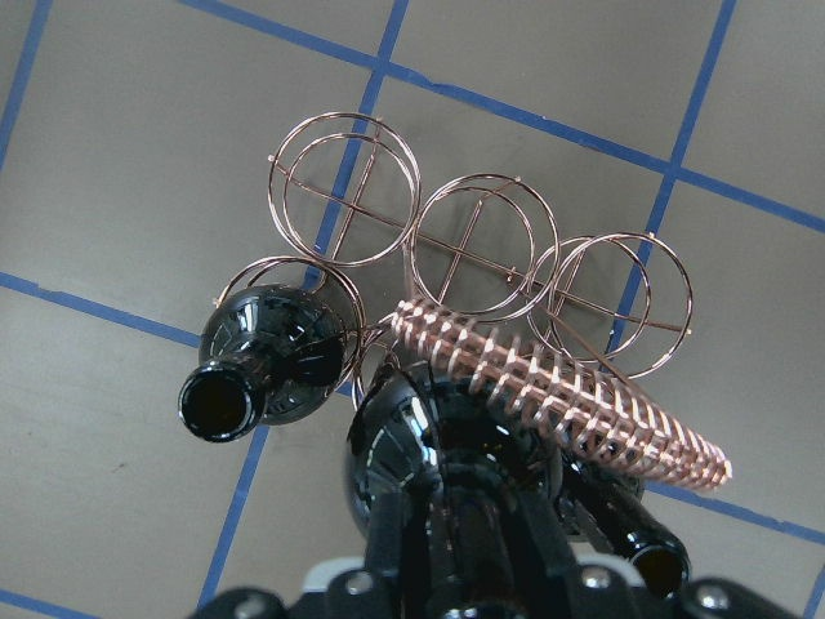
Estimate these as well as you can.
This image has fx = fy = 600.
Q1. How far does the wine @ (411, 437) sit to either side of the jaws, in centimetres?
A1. 1.3 cm left

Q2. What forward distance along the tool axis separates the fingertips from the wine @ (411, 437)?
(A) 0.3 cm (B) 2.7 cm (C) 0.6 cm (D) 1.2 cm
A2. (B)

